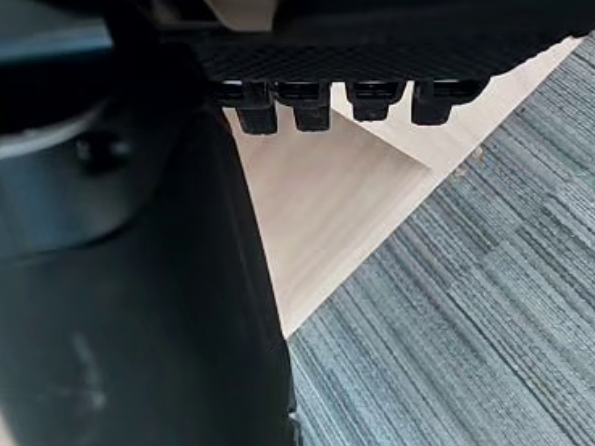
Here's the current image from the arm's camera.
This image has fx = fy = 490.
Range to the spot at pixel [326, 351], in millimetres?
748
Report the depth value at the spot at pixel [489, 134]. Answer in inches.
24.9
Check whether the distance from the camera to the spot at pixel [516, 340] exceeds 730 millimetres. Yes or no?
no
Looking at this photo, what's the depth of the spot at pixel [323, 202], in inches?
28.2
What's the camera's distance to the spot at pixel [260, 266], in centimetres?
7.4
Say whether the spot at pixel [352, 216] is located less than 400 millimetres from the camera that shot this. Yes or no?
no
